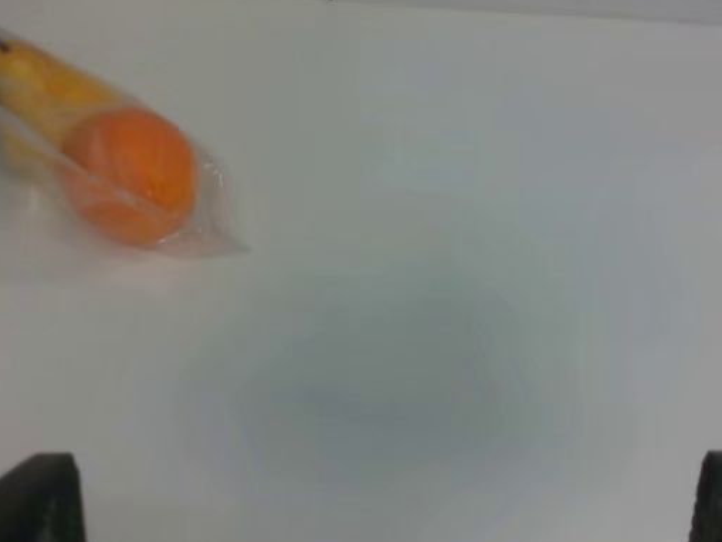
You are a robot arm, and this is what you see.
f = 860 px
Query: How far does the camera sit from point column 190, row 436 (m)?
Result: 0.429 meters
Query: How far does the camera sit from the bag at column 78, row 148 (m)?
Result: 0.484 meters
Query: How far does the camera sit from point column 380, row 376 (m)?
Result: 0.452 meters
Query: How far does the camera sit from point column 97, row 439 (m)?
Result: 0.429 meters
